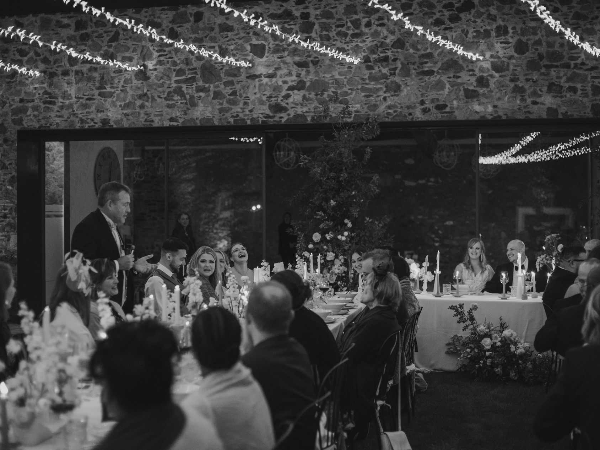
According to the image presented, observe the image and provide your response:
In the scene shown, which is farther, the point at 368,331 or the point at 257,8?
the point at 257,8

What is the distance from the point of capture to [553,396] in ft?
8.07

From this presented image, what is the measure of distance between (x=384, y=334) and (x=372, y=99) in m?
5.85

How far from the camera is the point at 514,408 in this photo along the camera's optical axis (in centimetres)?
592

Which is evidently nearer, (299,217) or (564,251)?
(564,251)

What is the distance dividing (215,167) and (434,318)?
4.81 m

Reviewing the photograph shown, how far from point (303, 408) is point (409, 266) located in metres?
4.26

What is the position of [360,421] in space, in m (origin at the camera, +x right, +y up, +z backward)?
(0.38, -1.25, -4.42)

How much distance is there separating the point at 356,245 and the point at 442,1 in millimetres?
3636

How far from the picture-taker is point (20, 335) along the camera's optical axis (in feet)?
12.0

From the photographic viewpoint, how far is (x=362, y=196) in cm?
903

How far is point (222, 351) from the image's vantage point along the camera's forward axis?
89.4 inches

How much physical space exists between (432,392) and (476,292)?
1.82 m

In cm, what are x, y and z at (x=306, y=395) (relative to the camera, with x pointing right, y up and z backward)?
(3, -70, -285)

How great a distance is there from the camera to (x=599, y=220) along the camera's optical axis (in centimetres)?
920

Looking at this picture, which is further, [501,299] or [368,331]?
[501,299]

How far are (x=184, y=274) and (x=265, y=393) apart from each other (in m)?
5.07

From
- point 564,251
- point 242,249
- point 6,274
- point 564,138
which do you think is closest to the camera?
point 6,274

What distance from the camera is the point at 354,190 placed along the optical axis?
29.5 feet

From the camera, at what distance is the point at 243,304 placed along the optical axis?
4.85m

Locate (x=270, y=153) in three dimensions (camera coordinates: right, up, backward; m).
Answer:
(-0.44, 1.06, -10.30)

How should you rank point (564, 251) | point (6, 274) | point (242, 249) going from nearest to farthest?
point (6, 274)
point (564, 251)
point (242, 249)

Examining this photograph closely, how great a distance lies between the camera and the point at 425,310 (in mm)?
7514
